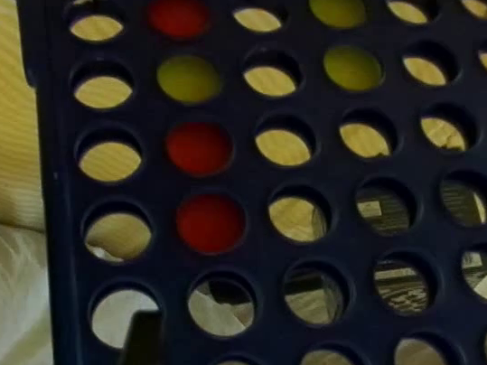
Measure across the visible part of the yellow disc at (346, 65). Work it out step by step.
Physical size: about 2.5 cm
Opposite edges: (324, 56), (381, 81)
Size in pixels = sqrt((381 - 324)^2 + (81 - 56)^2) = 62 px
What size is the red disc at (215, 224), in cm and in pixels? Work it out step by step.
Physical size: about 2.5 cm
Opposite edges: (176, 224), (244, 224)
Size in pixels = 244 - 176 = 68 px
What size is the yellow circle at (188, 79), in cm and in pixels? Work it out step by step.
Physical size: about 2.5 cm
Opposite edges: (157, 79), (220, 79)
Size in pixels = 220 - 157 = 63 px
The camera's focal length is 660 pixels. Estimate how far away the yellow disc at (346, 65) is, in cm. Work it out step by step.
Distance = focal length * physical size / size in pixels = 660 * 2.5 / 62 = 26.6 cm
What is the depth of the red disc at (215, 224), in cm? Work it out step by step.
Distance = focal length * physical size / size in pixels = 660 * 2.5 / 68 = 24.3 cm
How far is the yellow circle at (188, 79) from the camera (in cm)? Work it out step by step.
Distance = focal length * physical size / size in pixels = 660 * 2.5 / 63 = 26.2 cm
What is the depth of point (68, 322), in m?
0.225
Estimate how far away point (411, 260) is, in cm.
24.8
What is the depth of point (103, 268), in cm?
23.3
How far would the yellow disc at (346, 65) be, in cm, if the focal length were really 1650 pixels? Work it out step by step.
Distance = focal length * physical size / size in pixels = 1650 * 2.5 / 62 = 66.5 cm
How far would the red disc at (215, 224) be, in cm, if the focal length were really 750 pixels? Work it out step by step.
Distance = focal length * physical size / size in pixels = 750 * 2.5 / 68 = 27.6 cm
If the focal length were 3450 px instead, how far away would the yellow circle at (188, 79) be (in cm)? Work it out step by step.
Distance = focal length * physical size / size in pixels = 3450 * 2.5 / 63 = 136.9 cm
